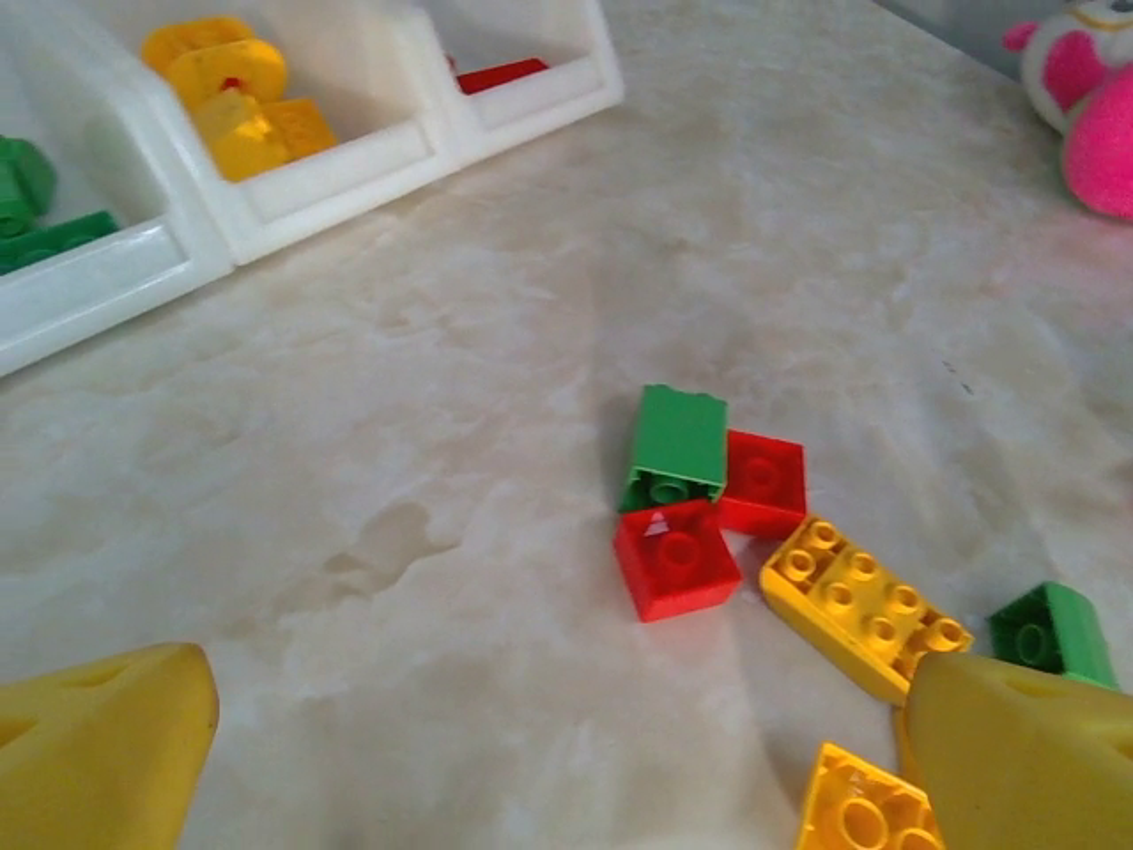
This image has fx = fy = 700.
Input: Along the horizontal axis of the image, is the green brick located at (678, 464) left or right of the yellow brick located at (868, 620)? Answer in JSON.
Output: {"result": "left"}
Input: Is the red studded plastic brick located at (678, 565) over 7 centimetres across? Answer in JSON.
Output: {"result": false}
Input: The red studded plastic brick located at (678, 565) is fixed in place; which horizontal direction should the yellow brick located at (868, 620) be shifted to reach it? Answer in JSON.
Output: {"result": "left"}
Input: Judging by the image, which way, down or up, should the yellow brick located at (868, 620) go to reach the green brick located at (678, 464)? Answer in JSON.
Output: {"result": "up"}
